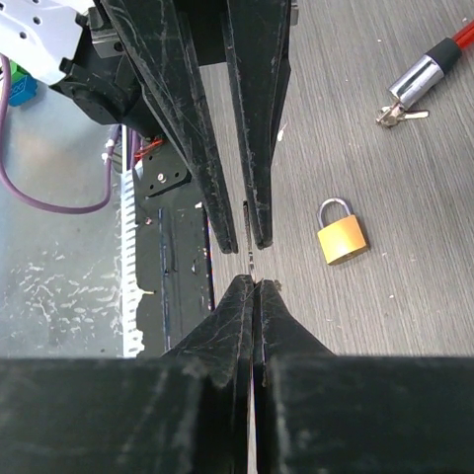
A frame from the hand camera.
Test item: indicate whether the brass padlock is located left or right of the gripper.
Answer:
right
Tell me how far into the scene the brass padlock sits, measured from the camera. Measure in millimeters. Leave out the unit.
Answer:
351
